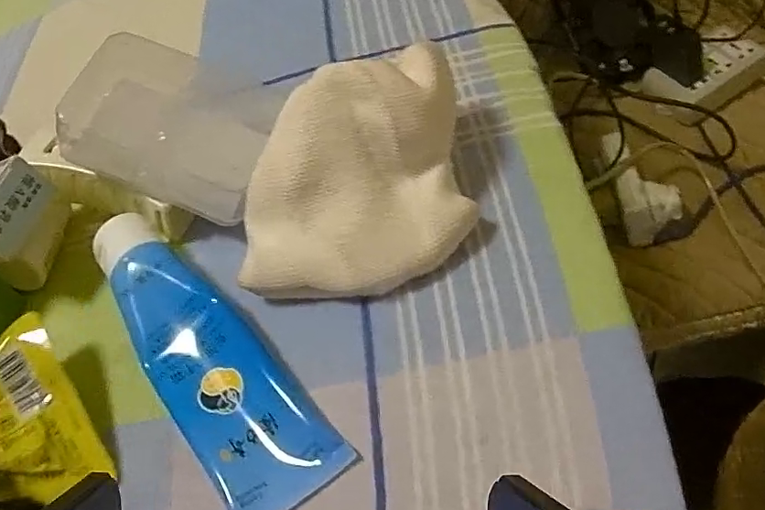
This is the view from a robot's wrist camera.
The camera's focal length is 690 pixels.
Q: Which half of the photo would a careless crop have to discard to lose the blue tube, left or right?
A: Left
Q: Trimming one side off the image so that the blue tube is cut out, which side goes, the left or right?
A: Left
